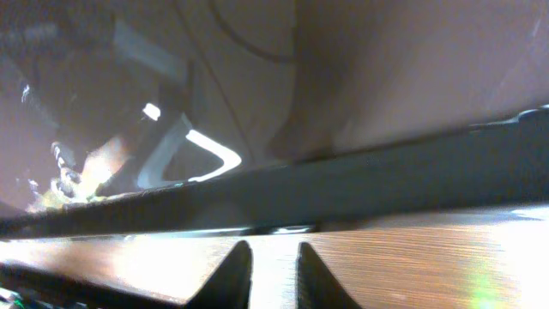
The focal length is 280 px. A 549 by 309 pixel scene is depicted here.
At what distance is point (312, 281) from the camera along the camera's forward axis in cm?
6.6

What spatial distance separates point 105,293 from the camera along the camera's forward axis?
321 mm

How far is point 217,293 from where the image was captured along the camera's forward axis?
0.06 meters
